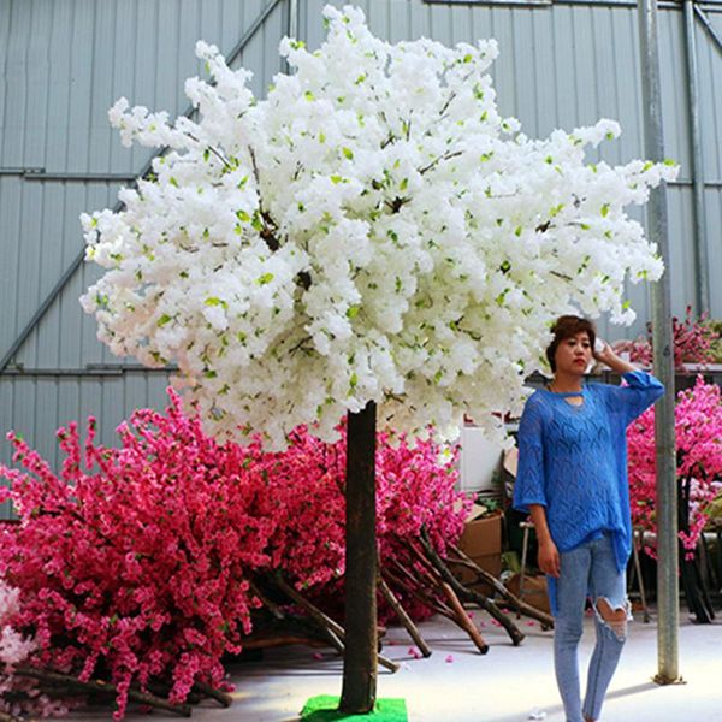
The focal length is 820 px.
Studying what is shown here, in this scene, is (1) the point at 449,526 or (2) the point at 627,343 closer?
(1) the point at 449,526

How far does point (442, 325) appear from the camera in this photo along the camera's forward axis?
2.19 m

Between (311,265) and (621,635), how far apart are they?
4.45 feet

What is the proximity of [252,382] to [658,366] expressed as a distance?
67.2 inches

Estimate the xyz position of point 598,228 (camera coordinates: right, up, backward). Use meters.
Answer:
(0.64, 0.36, -2.23)

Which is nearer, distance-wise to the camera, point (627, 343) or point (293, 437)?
point (293, 437)

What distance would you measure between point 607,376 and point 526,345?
4.29m

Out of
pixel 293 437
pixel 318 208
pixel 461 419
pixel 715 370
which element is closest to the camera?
pixel 318 208

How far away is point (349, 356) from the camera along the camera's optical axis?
209 cm

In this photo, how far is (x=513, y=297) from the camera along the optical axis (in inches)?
85.0

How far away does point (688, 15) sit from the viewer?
7.27 meters

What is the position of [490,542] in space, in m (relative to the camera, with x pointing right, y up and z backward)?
(0.72, -1.01, -4.59)

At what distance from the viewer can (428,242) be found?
2182 millimetres

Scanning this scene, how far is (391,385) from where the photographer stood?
209 cm

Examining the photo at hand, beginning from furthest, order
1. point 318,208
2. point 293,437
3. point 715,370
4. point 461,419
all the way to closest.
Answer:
point 715,370
point 293,437
point 461,419
point 318,208

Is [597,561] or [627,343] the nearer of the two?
[597,561]

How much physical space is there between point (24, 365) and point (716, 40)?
6.56 meters

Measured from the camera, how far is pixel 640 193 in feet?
7.62

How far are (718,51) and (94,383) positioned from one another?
20.1ft

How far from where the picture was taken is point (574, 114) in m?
7.14

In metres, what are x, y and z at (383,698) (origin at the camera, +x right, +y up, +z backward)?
(0.07, -1.13, -2.76)

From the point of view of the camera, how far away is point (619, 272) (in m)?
2.21

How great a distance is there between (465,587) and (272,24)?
200 inches
